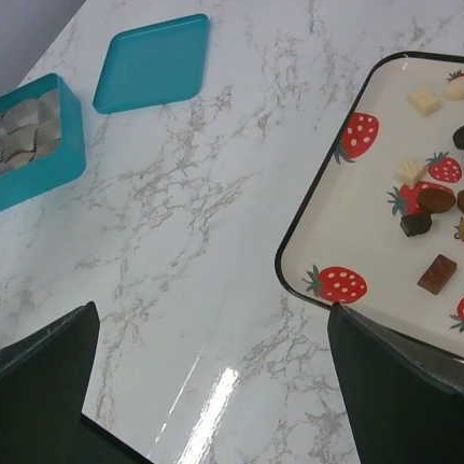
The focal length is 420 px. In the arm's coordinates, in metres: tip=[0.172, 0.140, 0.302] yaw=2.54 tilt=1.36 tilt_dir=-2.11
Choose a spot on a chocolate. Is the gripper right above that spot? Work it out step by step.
Chocolate: pixel (441, 269)
Spot straight below the gripper: (307, 415)
Error right in the picture ≈ 0.143 m
Error up in the picture ≈ 0.122 m
Picture right, in the arm's axes = (cos(yaw), sin(yaw)) = (cos(2.54), sin(2.54)) = (-0.824, 0.566)
Picture up, in the arm's axes = (-sin(yaw), cos(yaw)) = (-0.566, -0.824)
Move = error right × picture right + error up × picture up = 0.143 × (-0.824, 0.566) + 0.122 × (-0.566, -0.824) = (-0.187, -0.020) m
Goal = tip + move = (0.172, 0.140) + (-0.187, -0.020) = (-0.015, 0.120) m
Length of the move = √((-0.187)² + (-0.020)²) = 0.188 m
Lined up (within 0.02 m)? 0.188 ≥ 0.02, so no
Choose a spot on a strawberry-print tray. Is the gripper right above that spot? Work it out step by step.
Strawberry-print tray: pixel (346, 251)
Spot straight below the gripper: (307, 415)
Error right in the picture ≈ 0.059 m
Error up in the picture ≈ 0.163 m
Picture right, in the arm's axes = (cos(yaw), sin(yaw)) = (cos(2.54), sin(2.54)) = (-0.824, 0.566)
Picture up, in the arm's axes = (-sin(yaw), cos(yaw)) = (-0.566, -0.824)
Move = error right × picture right + error up × picture up = 0.059 × (-0.824, 0.566) + 0.163 × (-0.566, -0.824) = (-0.141, -0.101) m
Goal = tip + move = (0.172, 0.140) + (-0.141, -0.101) = (0.031, 0.039) m
Length of the move = √((-0.141)² + (-0.101)²) = 0.173 m
Lined up (within 0.02 m)? 0.173 ≥ 0.02, so no
